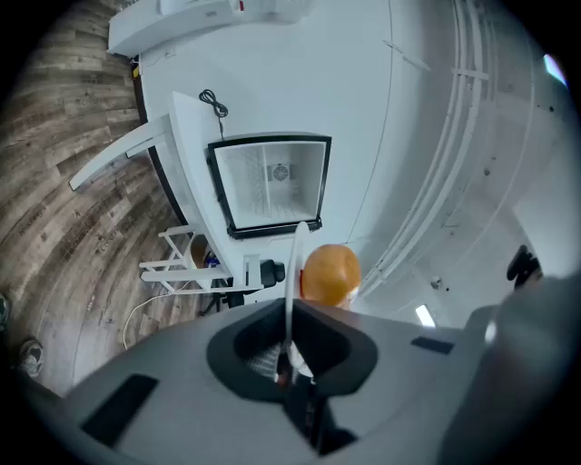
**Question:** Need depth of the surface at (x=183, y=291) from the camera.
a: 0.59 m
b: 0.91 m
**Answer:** b

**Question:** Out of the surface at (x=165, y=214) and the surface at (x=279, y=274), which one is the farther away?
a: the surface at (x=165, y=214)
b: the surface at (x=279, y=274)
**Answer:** b

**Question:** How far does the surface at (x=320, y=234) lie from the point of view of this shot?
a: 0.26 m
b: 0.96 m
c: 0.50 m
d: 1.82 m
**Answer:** d

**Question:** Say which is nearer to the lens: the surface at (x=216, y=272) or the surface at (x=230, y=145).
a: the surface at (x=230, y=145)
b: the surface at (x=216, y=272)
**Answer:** a

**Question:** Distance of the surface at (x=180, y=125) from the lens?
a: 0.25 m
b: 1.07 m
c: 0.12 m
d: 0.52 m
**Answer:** a

